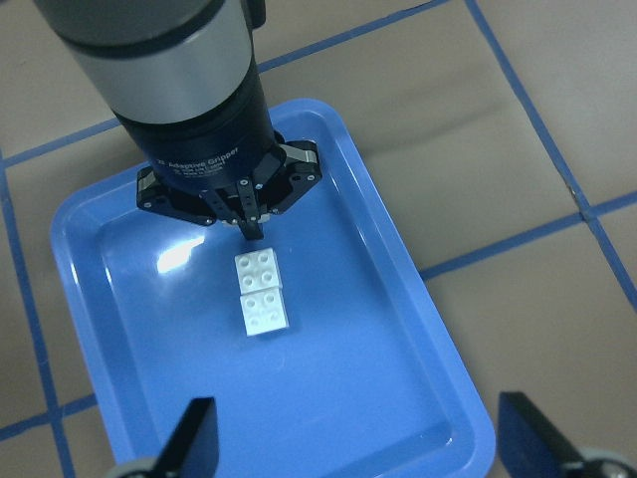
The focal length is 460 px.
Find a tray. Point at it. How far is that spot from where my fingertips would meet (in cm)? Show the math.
Where the fingertips would meet: pixel (354, 405), depth: about 16.0 cm
Tray: pixel (361, 390), depth: about 37.0 cm
Ahead = object depth - fingertip depth = 37.0 - 16.0 = 21.0 cm
Right of the fingertips: about 2.1 cm
Down from the fingertips: about 6.4 cm
Total distance = sqrt(ahead^2 + right^2 + down^2) = sqrt(21.0^2 + 2.1^2 + 6.4^2) = 22.1 cm
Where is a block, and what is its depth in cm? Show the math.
Pixel: (262, 306)
Opposite edges: (259, 291), (268, 331)
Apparent size = sqrt((268 - 259)^2 + (331 - 291)^2) = 41 px
Actual size: about 3.3 cm
Depth = focal length * actual size / apparent size = 460 * 3.3 / 41 = 37.0 cm
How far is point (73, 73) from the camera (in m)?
0.460
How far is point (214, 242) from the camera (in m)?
0.408
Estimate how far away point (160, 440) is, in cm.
37.3
